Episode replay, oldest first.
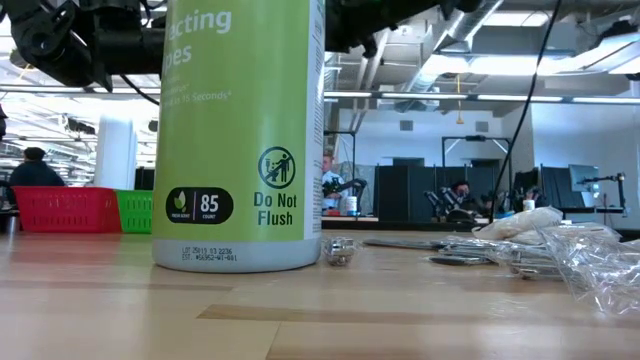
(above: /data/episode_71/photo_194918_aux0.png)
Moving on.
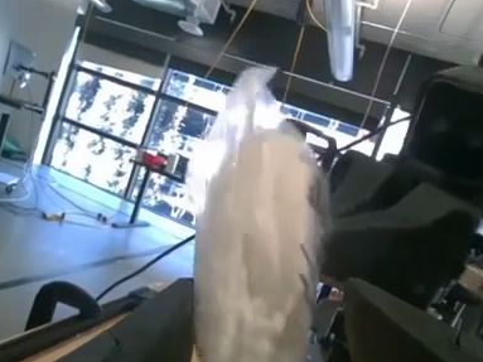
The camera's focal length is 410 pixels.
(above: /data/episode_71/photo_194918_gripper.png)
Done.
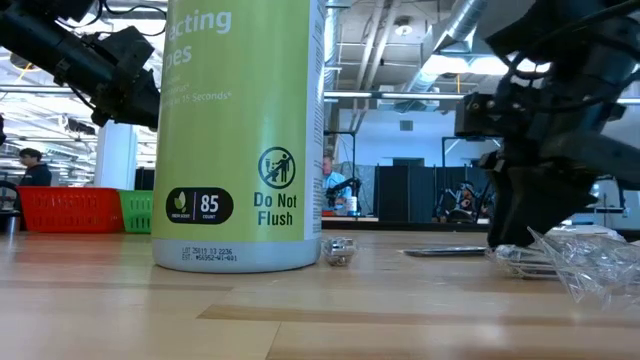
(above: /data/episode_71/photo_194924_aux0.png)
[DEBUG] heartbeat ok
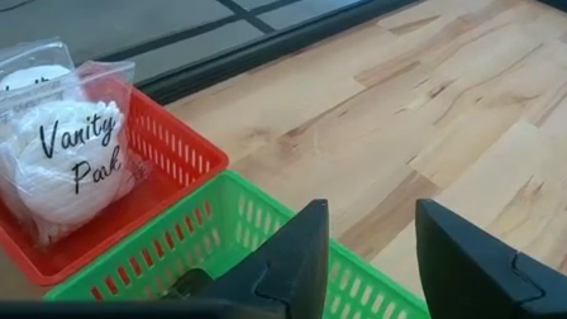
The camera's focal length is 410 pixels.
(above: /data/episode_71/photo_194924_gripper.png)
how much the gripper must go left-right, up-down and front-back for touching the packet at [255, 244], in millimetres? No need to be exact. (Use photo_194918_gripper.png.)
6 left; 14 up; 2 forward
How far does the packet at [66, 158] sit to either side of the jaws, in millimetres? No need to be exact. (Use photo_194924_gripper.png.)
170 left
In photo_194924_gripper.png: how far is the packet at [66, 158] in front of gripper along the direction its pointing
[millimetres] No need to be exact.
121
